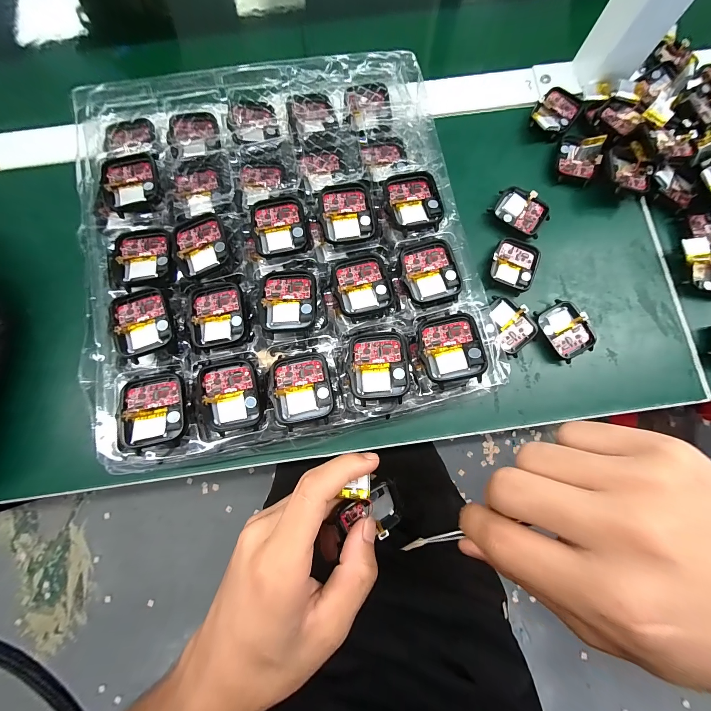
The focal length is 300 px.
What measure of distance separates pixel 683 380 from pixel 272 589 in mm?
341

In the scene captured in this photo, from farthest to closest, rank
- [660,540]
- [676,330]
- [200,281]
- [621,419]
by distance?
[621,419], [676,330], [200,281], [660,540]

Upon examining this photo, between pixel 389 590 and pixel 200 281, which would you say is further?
pixel 389 590

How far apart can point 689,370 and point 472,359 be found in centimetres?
21.5

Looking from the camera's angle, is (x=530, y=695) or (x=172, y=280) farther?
(x=530, y=695)

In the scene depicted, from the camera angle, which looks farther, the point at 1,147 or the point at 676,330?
the point at 1,147

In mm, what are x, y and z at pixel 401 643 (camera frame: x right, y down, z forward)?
(46, 288, 302)

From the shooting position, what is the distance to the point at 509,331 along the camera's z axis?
0.821 ft

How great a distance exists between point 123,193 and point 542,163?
0.353m

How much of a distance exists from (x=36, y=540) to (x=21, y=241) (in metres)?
1.069

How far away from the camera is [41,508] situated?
2.883 feet

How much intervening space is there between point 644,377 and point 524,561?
0.223 m

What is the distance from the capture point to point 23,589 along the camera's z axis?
84.6 cm

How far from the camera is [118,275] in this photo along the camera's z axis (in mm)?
212

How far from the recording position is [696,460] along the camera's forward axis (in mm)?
120

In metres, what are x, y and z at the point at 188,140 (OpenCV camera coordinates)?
(-0.132, -0.170, 0.239)

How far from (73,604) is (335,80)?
1.319 meters

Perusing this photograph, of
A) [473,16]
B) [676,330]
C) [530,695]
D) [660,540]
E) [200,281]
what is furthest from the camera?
[473,16]

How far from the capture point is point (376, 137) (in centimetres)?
23.7

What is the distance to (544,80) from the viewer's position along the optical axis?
295mm

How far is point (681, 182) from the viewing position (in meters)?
0.271

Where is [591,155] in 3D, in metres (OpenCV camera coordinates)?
(0.213, -0.181, 0.273)

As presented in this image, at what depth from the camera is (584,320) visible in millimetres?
246
